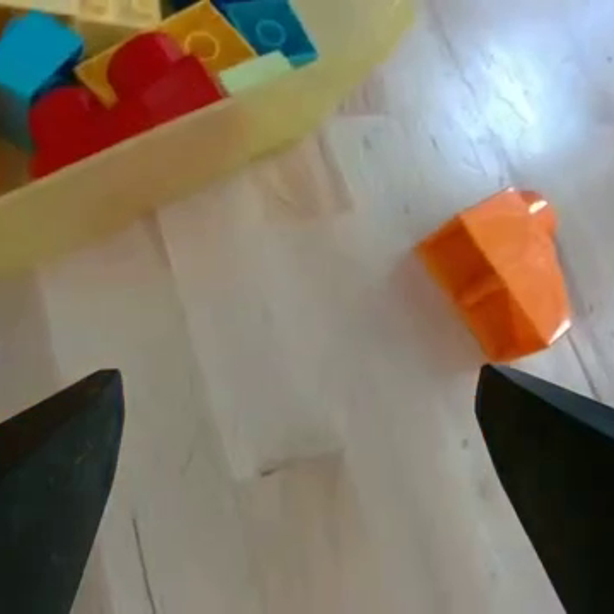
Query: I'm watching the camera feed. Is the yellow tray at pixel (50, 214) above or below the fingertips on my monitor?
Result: In the picture, the yellow tray at pixel (50, 214) is above the fingertips.
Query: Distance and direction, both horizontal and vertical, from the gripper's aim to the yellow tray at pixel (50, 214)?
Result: 0.070 m to the left and 0.024 m up should do it.
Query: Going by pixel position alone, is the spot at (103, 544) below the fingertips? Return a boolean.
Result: True.
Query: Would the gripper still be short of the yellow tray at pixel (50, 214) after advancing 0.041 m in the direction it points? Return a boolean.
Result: true
